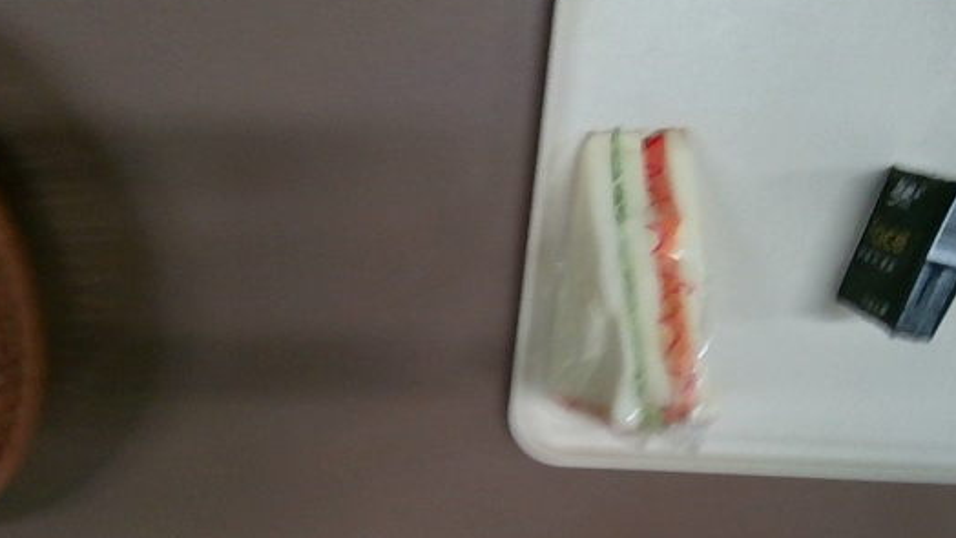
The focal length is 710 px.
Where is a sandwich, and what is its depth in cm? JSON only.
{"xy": [650, 300], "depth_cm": 31.2}
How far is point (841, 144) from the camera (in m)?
0.353
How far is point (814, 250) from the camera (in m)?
0.373
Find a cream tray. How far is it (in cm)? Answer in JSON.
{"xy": [801, 46], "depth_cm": 33.4}
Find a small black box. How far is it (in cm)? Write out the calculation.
Location: (918, 252)
Opposite edges: (884, 327), (947, 181)
Size in the image = sqrt((947 - 884)^2 + (327 - 181)^2) = 159 px
Actual size ≈ 7.0 cm
Depth = focal length * actual size / size in the image = 710 * 7.0 / 159 = 31.3 cm
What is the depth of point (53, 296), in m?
0.361
